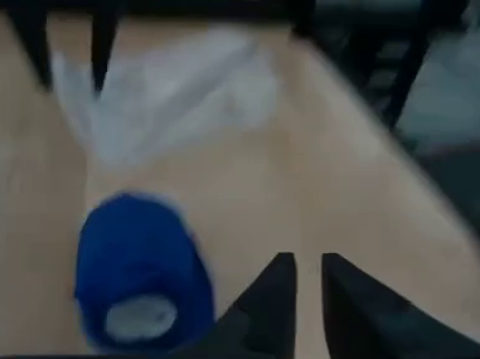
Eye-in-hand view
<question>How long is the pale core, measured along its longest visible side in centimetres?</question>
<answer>2.8 cm.</answer>
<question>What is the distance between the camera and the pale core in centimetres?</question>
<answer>16.7 cm.</answer>
